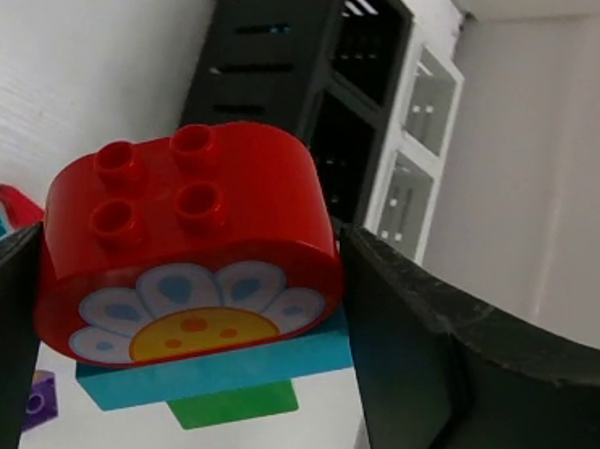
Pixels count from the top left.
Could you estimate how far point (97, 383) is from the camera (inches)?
about 5.6 inches
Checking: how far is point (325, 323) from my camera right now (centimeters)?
about 14.2 centimeters
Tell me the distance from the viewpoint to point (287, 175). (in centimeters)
about 12.8 centimeters
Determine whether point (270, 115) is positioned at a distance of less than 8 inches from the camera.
no
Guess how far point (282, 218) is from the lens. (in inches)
about 4.6 inches
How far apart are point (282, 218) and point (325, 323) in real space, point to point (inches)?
about 1.3 inches
